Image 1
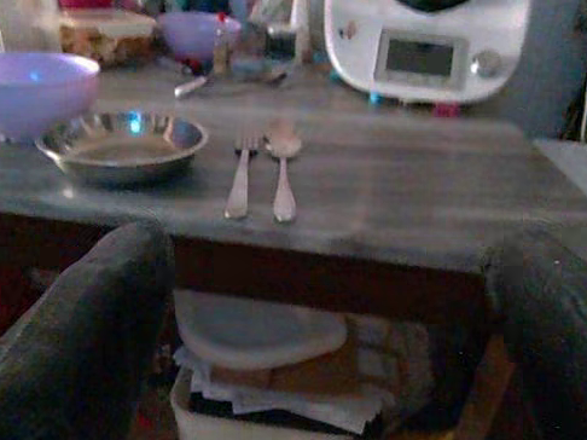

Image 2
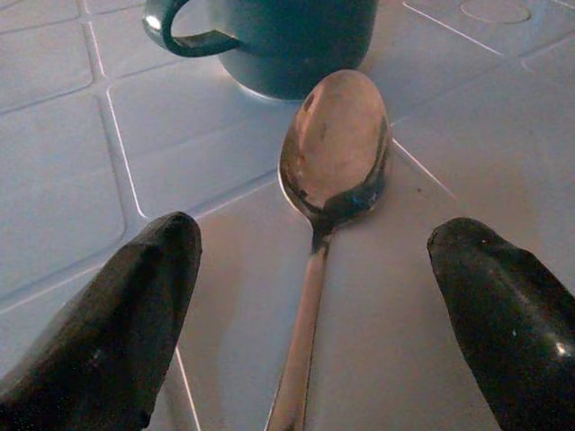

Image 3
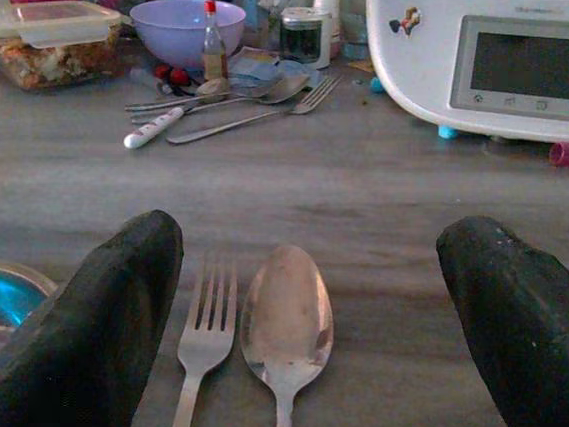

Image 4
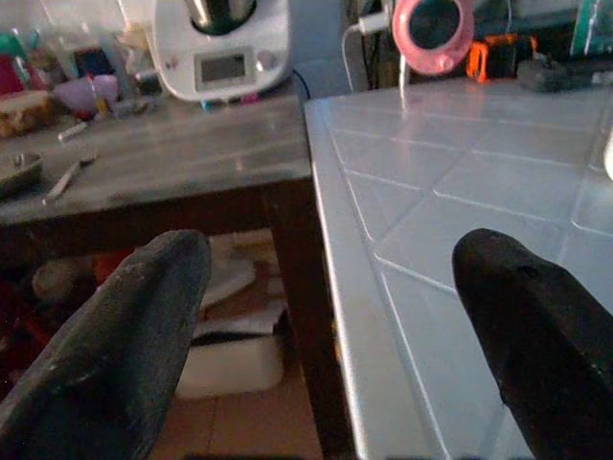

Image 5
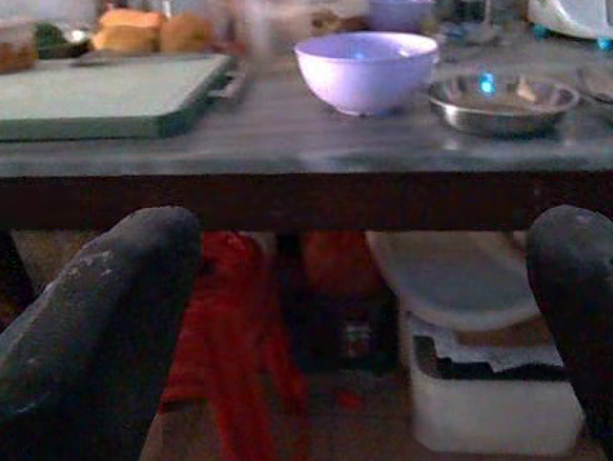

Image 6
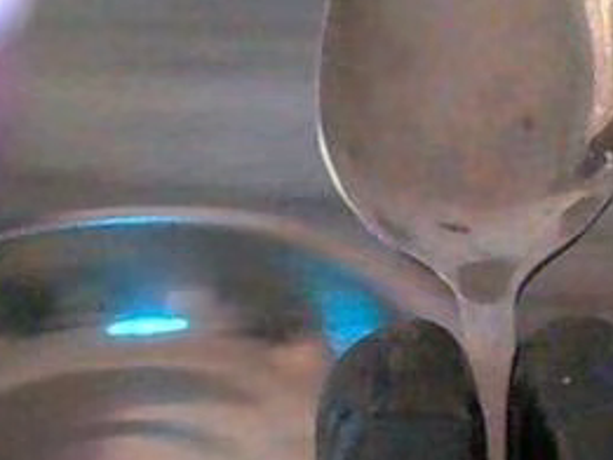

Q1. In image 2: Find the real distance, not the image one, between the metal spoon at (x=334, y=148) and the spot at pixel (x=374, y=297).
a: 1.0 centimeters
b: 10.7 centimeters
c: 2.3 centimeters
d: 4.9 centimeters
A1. d

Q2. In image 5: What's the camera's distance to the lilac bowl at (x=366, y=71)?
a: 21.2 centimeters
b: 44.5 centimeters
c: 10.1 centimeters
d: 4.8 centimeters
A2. b

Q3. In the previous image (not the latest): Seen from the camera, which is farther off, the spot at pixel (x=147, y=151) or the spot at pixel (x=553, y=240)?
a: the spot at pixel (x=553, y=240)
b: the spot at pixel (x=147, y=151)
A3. b

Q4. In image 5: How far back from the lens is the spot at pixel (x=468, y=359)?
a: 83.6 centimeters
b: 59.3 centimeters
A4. a

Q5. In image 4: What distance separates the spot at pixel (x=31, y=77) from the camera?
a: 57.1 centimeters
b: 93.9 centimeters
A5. b

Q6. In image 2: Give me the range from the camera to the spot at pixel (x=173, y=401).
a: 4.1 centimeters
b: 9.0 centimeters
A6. b

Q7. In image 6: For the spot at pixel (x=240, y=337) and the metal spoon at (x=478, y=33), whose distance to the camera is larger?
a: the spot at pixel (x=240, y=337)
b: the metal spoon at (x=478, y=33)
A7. a

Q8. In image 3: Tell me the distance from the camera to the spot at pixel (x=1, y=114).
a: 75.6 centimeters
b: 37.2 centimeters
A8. b

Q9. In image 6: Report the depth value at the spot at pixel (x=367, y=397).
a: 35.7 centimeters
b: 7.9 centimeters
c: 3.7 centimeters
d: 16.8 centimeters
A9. b

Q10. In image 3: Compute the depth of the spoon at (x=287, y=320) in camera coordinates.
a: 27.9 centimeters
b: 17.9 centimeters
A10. b

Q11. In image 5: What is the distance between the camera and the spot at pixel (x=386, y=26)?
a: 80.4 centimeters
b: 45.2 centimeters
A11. a

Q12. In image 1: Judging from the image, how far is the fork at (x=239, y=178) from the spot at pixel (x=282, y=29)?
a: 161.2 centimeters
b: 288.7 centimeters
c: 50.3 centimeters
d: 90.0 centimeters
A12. c

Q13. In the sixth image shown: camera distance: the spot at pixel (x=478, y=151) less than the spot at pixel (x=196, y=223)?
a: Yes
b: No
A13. a

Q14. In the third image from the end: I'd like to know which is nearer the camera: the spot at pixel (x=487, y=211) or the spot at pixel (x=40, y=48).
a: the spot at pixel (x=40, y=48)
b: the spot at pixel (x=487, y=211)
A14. b

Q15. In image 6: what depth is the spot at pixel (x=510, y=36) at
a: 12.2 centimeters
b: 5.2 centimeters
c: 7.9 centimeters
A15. a

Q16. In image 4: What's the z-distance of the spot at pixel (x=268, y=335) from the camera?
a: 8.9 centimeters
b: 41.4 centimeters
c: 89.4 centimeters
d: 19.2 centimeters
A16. c

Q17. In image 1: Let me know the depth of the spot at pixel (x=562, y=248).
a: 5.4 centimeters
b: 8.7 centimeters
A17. b

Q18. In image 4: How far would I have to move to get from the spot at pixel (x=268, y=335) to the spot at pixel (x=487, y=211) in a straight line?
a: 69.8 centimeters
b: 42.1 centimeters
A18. a

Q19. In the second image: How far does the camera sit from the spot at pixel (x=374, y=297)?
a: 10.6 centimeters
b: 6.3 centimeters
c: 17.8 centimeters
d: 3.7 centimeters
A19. a

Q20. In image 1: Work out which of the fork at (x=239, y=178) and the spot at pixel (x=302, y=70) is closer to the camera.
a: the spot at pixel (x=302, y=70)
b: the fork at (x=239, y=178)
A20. b

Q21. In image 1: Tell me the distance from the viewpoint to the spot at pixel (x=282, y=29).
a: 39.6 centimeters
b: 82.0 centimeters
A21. b

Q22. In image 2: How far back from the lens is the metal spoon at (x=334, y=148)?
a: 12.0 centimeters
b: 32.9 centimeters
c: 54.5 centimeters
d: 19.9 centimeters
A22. a

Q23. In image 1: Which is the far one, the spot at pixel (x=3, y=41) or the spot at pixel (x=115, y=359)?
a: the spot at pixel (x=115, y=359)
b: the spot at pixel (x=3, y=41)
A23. b

